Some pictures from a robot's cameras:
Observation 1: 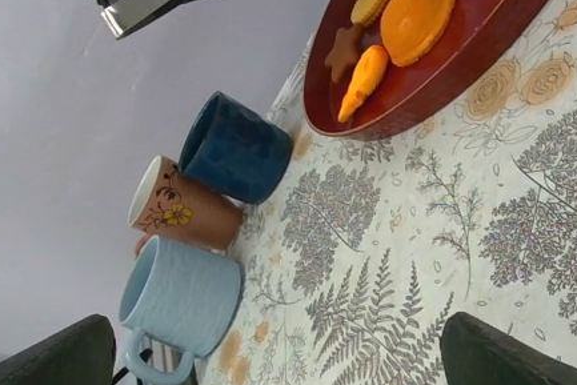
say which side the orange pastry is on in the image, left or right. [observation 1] right
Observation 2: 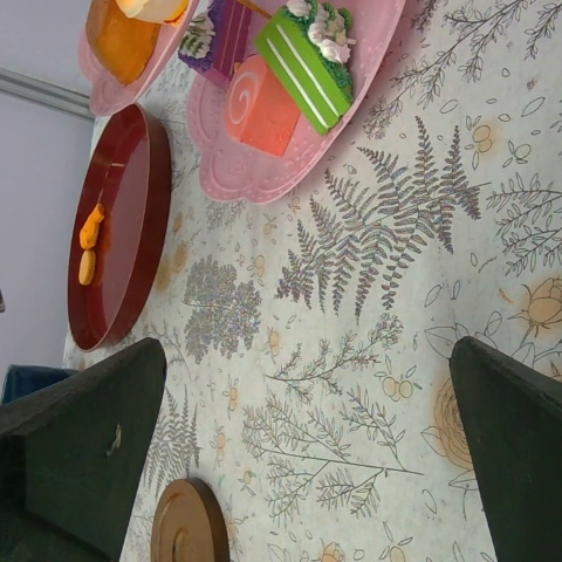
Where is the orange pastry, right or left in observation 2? left
